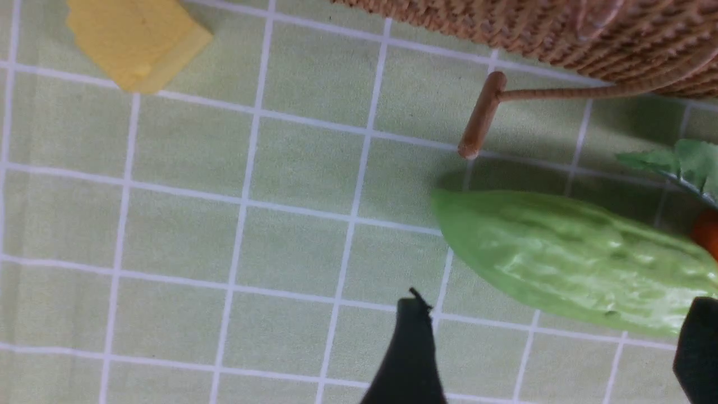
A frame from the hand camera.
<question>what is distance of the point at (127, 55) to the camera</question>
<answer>It's 6.7 in away.</answer>
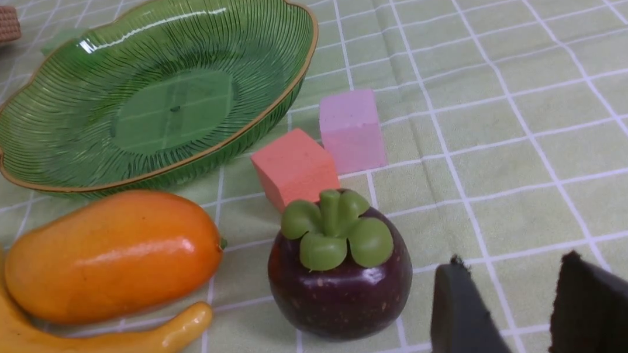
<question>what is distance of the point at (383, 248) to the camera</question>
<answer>It's 8.4 in away.</answer>
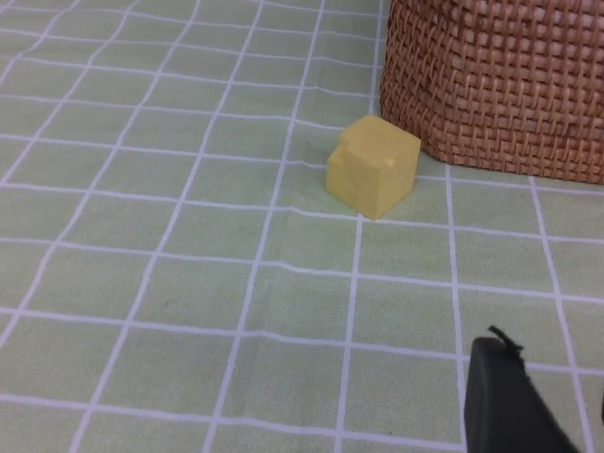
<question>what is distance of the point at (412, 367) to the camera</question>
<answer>It's 9.4 in away.</answer>
